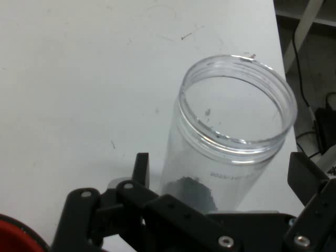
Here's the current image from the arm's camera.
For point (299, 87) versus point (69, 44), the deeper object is point (299, 87).
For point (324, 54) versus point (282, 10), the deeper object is point (324, 54).
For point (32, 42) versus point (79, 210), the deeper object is point (32, 42).
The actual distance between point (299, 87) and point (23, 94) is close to 107 cm.
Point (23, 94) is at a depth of 37 cm.
